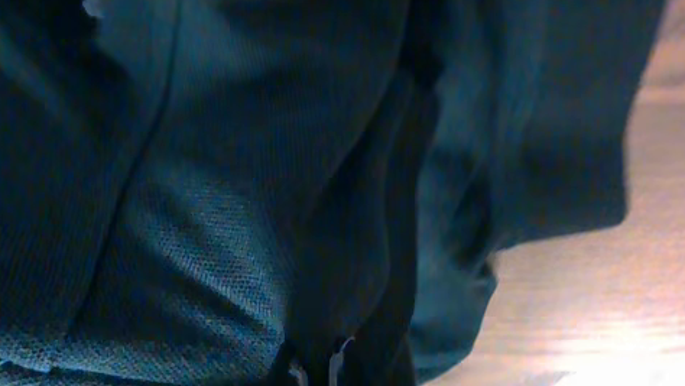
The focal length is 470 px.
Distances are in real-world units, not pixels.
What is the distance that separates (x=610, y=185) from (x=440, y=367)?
0.131 metres

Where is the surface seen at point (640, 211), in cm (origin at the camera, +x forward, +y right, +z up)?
(23.3, 14.4, -0.9)

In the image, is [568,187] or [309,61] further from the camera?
[568,187]

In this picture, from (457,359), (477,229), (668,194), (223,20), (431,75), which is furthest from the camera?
(457,359)

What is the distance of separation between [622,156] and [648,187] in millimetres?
27

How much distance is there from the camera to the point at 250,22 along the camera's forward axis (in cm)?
15.0

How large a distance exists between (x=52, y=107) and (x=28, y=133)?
12mm

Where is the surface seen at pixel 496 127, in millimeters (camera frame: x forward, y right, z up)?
(184, 59, 25)

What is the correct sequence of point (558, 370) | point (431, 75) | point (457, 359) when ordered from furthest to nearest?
1. point (558, 370)
2. point (457, 359)
3. point (431, 75)

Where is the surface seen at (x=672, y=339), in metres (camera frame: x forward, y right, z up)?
(0.289, 0.199, -0.088)

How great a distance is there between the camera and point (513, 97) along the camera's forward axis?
0.178m

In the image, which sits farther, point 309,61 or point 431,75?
point 431,75

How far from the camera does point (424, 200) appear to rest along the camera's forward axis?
0.664 feet

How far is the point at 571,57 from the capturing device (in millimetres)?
177

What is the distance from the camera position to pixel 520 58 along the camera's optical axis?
170 mm

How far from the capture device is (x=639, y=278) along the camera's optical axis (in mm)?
258

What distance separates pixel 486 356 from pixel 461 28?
201 mm

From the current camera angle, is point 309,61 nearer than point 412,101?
Yes

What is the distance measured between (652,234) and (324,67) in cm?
19.4

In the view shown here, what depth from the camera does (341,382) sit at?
77mm

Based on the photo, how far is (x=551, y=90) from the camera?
0.180 metres

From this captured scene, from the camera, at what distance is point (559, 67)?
0.580 feet

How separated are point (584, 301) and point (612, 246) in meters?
0.039
